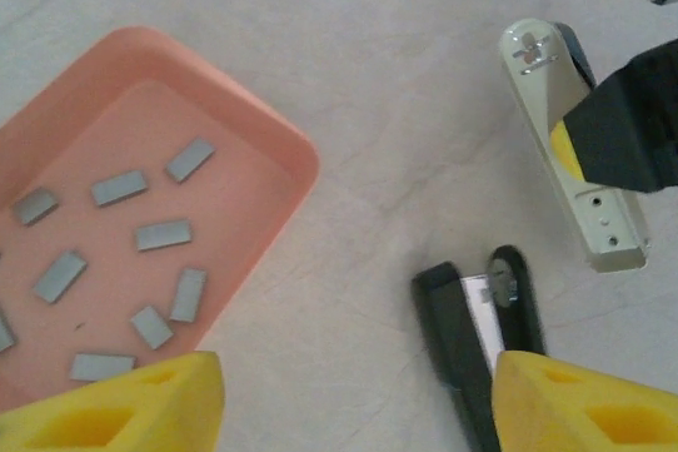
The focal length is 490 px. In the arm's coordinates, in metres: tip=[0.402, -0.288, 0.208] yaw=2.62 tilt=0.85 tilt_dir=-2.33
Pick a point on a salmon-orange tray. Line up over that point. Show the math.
Salmon-orange tray: at (274, 140)
Going straight down, the gripper lands at: (265, 377)
Error right in the image ≈ -0.005 m
Error up in the image ≈ 0.124 m
Image right, in the arm's axes = (cos(yaw), sin(yaw)) = (cos(2.62), sin(2.62)) = (-0.867, 0.498)
Image up, in the arm's axes = (-sin(yaw), cos(yaw)) = (-0.498, -0.867)
Move = error right × image right + error up × image up = -0.005 × (-0.867, 0.498) + 0.124 × (-0.498, -0.867) = (-0.057, -0.110) m
New position = tip + move = (0.402, -0.288) + (-0.057, -0.110) = (0.345, -0.398) m
Distance to move = √((-0.057)² + (-0.110)²) = 0.124 m
Already lined up (within 0.02 m)? 0.124 ≥ 0.02, so no
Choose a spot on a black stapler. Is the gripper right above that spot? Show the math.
Black stapler: at (468, 347)
Going straight down, the gripper lands at: (265, 377)
Error right in the image ≈ 0.104 m
Error up in the image ≈ 0.015 m
Image right, in the arm's axes = (cos(yaw), sin(yaw)) = (cos(2.62), sin(2.62)) = (-0.867, 0.498)
Image up, in the arm's axes = (-sin(yaw), cos(yaw)) = (-0.498, -0.867)
Move = error right × image right + error up × image up = 0.104 × (-0.867, 0.498) + 0.015 × (-0.498, -0.867) = (-0.098, 0.039) m
New position = tip + move = (0.402, -0.288) + (-0.098, 0.039) = (0.304, -0.249) m
Distance to move = √((-0.098)² + 0.039²) = 0.105 m
Lined up (within 0.02 m)? 0.105 ≥ 0.02, so no
